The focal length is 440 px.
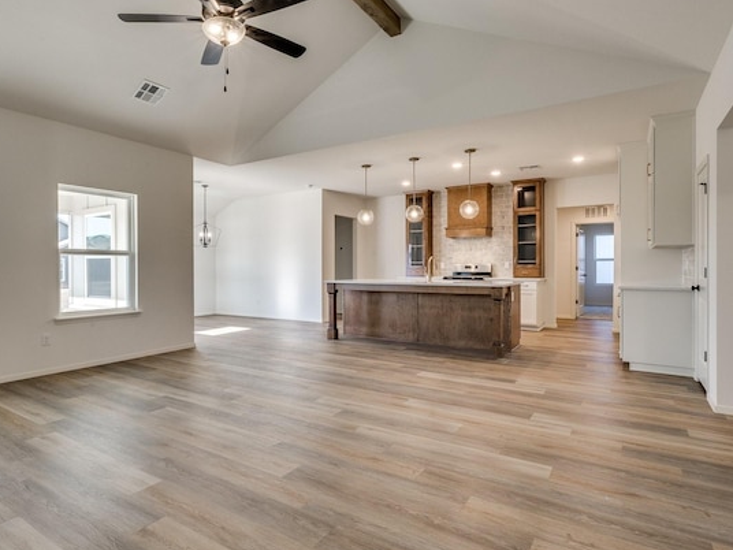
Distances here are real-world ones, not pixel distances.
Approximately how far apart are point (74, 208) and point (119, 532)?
4390 millimetres

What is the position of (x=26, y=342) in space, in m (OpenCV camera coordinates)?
(-3.60, 0.72, 4.40)

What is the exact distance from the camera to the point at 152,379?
4.38m

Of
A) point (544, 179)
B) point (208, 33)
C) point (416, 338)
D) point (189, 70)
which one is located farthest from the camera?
point (544, 179)

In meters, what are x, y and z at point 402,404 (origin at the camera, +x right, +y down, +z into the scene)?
(0.29, 1.07, 3.64)

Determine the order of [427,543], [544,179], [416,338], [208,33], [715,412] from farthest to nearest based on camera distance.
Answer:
1. [544,179]
2. [416,338]
3. [715,412]
4. [208,33]
5. [427,543]

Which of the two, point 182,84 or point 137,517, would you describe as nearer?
point 137,517

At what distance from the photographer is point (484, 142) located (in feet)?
18.4

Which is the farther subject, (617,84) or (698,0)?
(617,84)

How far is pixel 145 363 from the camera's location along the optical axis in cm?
514

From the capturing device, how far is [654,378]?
15.1 feet

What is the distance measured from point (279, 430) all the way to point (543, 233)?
21.4ft

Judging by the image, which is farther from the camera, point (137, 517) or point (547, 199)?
point (547, 199)

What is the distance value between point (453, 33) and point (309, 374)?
12.7 ft

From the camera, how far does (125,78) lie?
169 inches

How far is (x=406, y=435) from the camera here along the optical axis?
9.76 feet

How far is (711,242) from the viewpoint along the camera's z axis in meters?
3.62

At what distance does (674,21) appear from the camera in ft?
10.4

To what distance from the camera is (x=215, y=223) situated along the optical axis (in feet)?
33.8

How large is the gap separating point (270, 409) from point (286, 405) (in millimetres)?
156

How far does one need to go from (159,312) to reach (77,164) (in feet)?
6.83

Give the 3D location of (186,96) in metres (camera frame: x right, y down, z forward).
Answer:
(-2.05, -2.03, 4.82)

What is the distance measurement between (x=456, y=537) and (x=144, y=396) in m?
3.07
